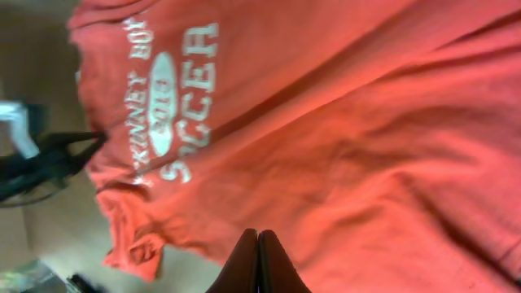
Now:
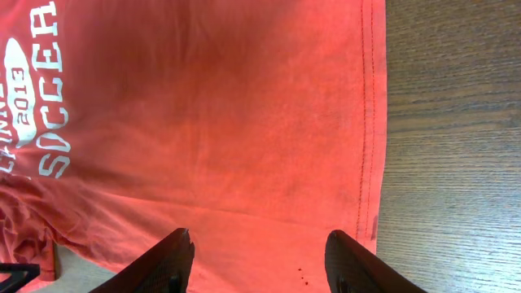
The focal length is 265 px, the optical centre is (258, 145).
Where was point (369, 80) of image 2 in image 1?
[401, 219]
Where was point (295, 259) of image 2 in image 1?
out of view
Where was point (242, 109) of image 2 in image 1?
[292, 200]
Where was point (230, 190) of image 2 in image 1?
hidden
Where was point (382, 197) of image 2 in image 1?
out of view
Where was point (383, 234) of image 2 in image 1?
out of view
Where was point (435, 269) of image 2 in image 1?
out of view
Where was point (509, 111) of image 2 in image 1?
out of view
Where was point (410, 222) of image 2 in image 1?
out of view
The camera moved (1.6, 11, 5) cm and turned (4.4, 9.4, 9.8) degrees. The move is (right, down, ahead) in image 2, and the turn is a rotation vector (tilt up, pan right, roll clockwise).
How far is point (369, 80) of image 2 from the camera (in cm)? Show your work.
Same point in image 1: (401, 219)
Lens distortion: small
Without the rotation = (401, 219) rotated by (-4.4, -9.4, -9.8) degrees = (363, 214)
Disparity in y = 214 - 80 = 134 px
Pixels from centre = 214 - 145 = 69 px
Depth = (focal length * move down - pixels from centre * move ahead) / disparity = (265 * 11 - 69 * 5) / 134 = (2915 - 345) / 134 = 2570 / 134 = 19.2 cm
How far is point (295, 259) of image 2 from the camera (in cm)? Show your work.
Same point in image 1: out of view, so can't triangulate
Depth ≈ 23.4 cm
